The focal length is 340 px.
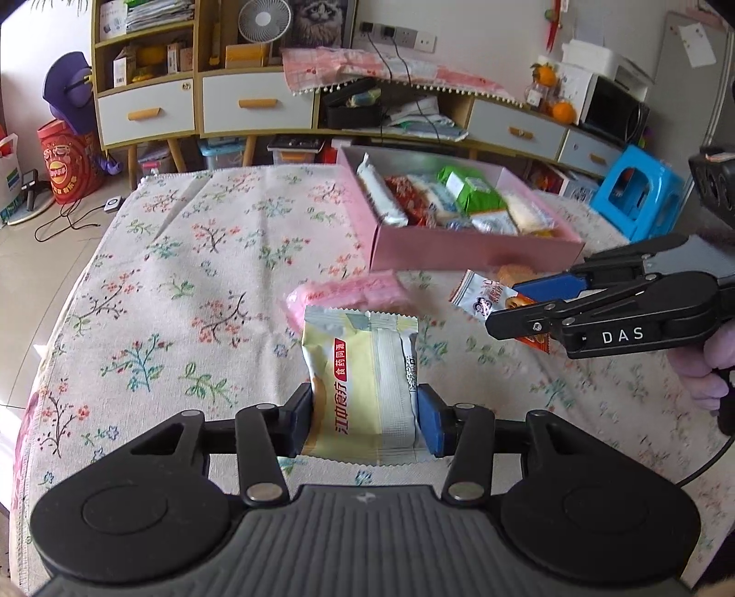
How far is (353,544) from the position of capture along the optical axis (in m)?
0.047

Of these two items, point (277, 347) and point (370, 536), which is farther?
point (277, 347)

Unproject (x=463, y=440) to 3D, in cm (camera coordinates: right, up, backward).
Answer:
(2.5, -3.3, -8.0)

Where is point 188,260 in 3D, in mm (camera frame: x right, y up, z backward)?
(-156, 46, -273)

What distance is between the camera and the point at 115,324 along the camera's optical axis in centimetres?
21.2

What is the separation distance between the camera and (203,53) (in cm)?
75.9

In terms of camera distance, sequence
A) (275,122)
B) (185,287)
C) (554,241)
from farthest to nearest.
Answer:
1. (275,122)
2. (554,241)
3. (185,287)

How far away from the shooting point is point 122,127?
80.4cm

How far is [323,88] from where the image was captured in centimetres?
90.5

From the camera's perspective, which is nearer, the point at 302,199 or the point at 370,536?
the point at 370,536

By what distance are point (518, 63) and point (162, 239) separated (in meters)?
1.566

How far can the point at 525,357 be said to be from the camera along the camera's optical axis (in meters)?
0.245

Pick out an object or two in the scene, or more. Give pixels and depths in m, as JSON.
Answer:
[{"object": "floral tablecloth", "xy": [192, 276], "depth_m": 0.259}, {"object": "pale yellow snack packet", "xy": [362, 386], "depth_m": 0.145}]

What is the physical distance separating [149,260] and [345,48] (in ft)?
3.575

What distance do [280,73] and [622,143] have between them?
1490mm

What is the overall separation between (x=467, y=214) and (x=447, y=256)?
95 mm

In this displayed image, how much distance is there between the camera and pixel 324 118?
0.996 meters

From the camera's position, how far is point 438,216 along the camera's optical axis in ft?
1.143
